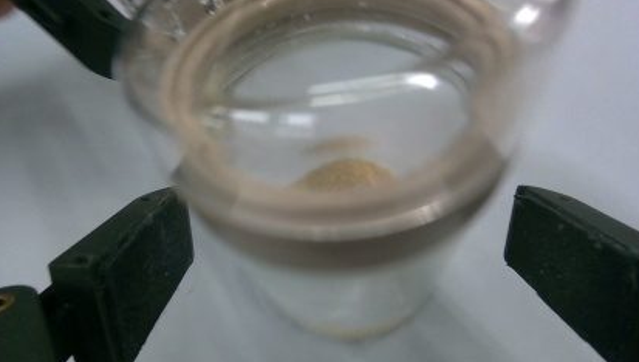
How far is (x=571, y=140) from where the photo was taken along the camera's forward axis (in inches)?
6.59

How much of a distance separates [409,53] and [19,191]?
0.248 meters

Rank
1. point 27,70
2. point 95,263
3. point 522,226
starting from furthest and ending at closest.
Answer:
point 27,70, point 522,226, point 95,263

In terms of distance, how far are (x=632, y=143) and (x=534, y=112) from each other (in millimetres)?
45

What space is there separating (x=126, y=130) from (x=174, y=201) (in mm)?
153

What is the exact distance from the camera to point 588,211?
7.4 cm

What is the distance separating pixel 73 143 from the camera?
20.7cm

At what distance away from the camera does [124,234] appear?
0.221 ft

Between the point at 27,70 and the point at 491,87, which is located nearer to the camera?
the point at 491,87

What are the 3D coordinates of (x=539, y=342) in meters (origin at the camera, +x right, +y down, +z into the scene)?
(0.079, 0.058, 0.120)

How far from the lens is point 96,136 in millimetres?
207

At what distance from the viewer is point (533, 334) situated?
12.1cm

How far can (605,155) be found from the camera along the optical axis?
0.526ft

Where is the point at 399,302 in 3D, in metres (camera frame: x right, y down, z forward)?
(0.031, 0.046, 0.128)

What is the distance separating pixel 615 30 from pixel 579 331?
229 mm

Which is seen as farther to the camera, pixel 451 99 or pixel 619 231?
pixel 451 99

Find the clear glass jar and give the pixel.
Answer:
[334,228]

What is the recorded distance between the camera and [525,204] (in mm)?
82
